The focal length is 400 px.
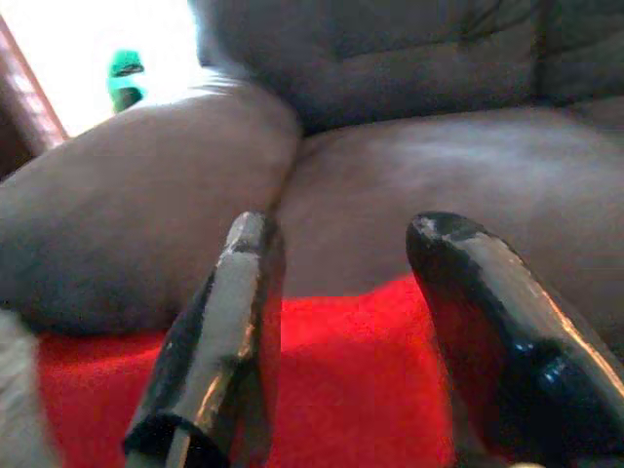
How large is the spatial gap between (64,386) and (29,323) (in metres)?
0.090

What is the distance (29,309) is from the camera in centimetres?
34.2

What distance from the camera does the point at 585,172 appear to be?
1.488 ft

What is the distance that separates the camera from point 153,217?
13.97 inches

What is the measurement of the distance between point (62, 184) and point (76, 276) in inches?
3.83

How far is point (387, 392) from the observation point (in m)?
0.281

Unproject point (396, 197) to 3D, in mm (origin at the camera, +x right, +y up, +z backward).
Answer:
(104, 36, -468)

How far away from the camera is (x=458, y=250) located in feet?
0.239

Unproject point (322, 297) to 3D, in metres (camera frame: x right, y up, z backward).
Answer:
(0.012, -0.063, -0.353)

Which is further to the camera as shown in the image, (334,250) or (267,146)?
(267,146)

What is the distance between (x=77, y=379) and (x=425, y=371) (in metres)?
0.276

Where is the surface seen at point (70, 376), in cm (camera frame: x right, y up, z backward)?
(-19.4, -12.2, -31.9)

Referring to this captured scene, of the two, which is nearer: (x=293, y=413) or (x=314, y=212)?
(x=293, y=413)

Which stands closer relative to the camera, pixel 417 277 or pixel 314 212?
pixel 417 277

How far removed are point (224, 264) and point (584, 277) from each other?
400 millimetres

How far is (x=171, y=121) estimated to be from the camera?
494 millimetres

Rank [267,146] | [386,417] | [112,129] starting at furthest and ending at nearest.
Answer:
[267,146] > [112,129] > [386,417]

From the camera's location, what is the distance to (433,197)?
0.453m

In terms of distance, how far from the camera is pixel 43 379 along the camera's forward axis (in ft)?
1.084

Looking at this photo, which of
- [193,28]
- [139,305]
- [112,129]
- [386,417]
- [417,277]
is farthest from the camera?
[193,28]

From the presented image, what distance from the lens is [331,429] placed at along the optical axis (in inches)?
10.95

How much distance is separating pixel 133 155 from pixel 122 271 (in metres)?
0.145

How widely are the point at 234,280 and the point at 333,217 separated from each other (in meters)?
0.403
